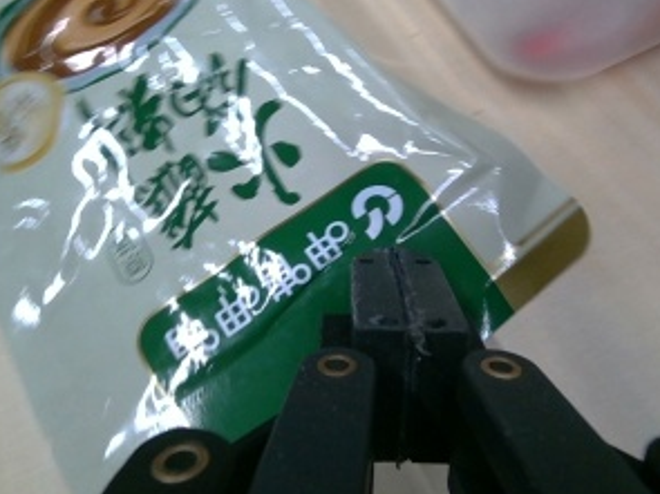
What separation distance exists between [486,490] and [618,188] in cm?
9.0

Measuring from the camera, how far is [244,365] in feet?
0.349

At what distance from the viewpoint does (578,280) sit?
0.366 ft

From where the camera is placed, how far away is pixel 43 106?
5.38 inches

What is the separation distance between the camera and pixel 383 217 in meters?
0.112

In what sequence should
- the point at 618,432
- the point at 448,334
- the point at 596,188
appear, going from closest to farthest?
the point at 448,334 → the point at 618,432 → the point at 596,188

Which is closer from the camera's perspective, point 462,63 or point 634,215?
point 634,215

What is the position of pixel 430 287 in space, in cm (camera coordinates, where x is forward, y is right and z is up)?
(8.4, 1.8, -0.7)

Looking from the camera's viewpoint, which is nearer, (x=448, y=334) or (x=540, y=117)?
(x=448, y=334)

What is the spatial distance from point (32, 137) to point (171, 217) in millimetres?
52

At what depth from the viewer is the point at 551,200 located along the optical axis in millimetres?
119

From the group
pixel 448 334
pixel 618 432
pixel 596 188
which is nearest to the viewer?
pixel 448 334

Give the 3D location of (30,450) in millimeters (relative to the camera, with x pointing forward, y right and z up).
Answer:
(108, -66, -45)

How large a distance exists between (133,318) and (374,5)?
4.55 inches

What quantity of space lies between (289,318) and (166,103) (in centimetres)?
6.8

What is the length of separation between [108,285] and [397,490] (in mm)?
81

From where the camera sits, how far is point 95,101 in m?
0.133

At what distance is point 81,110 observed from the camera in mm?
133

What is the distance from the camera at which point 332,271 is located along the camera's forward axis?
0.101 meters

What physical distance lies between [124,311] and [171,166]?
0.122 ft

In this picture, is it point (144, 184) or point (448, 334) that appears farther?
point (144, 184)

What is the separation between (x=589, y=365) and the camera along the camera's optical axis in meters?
0.104

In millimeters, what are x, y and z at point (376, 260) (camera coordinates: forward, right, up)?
(92, 9, -3)
